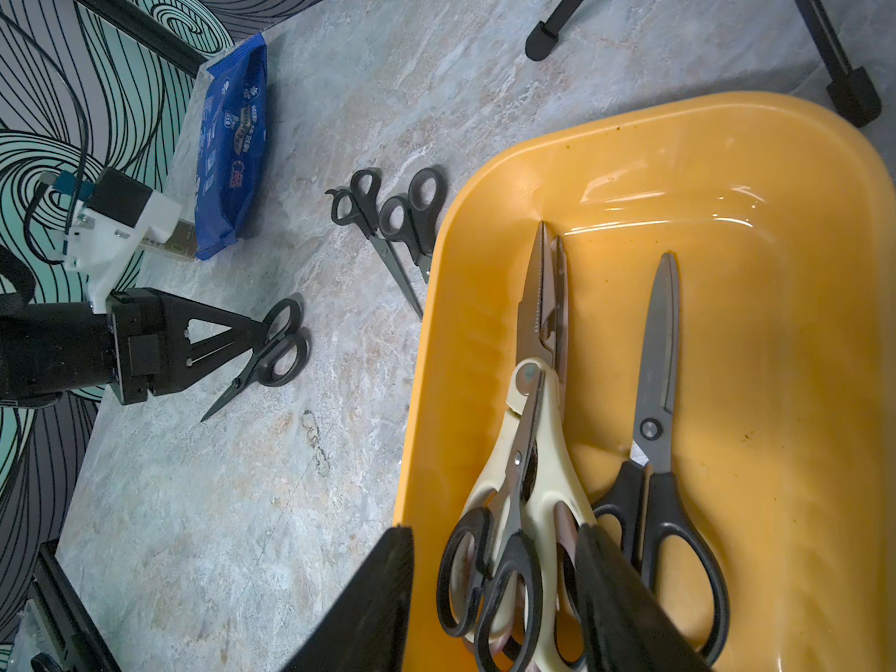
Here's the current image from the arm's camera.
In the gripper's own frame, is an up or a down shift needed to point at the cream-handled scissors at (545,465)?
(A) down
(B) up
A
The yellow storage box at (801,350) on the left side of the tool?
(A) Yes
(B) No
B
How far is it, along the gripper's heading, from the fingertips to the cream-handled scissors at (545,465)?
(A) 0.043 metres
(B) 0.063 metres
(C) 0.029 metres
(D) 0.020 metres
B
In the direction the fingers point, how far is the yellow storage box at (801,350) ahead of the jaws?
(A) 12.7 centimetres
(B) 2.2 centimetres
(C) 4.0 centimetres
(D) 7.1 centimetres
D
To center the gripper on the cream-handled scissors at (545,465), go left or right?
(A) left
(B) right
B
